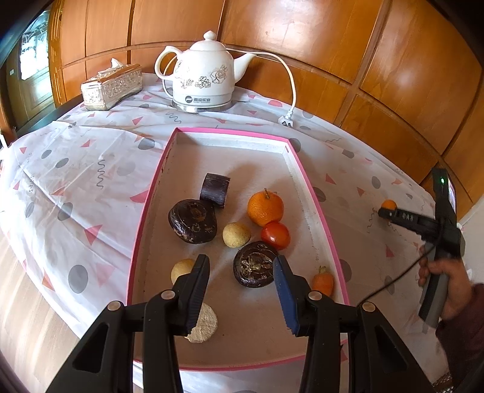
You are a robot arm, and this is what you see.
The translation of the silver tissue box located at (x=112, y=86) that puts it where the small carrot located at (x=323, y=280) is, in camera coordinates, is 0.409 m right, 0.387 m down and 0.157 m back.
Moving the small carrot located at (x=323, y=280) over to the pale disc located at (x=204, y=323) requires a horizontal shift in the frame to the left.
In the frame, the white kettle located at (x=206, y=82) relative to the small carrot located at (x=323, y=280) is on the left.
If the robot picked up the silver tissue box located at (x=112, y=86), it would carry it to the tomato located at (x=275, y=235) by moving it to the right in the frame.
Distance to the camera of the silver tissue box located at (x=112, y=86), compared with the tomato located at (x=275, y=235): farther.
